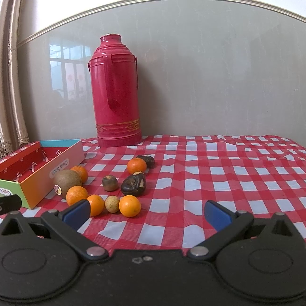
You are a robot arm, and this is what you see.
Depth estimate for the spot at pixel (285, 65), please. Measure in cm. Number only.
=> 46.6
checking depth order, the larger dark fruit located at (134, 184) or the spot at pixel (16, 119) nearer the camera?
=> larger dark fruit located at (134, 184)
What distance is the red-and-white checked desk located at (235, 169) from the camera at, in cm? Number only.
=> 35.8
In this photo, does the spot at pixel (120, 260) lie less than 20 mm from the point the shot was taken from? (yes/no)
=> No.
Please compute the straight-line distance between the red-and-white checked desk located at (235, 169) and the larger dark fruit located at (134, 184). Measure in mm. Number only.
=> 225
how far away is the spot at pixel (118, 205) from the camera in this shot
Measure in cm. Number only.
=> 25.2
